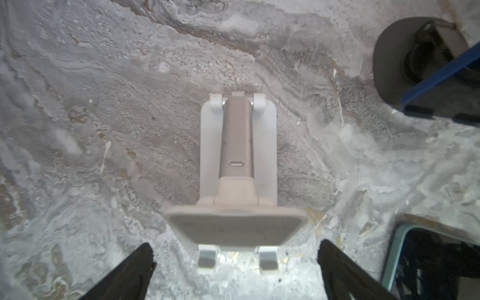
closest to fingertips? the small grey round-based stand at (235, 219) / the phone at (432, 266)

the small grey round-based stand

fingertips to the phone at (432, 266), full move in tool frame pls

right by 161 mm, down by 47 mm, forward by 20 mm

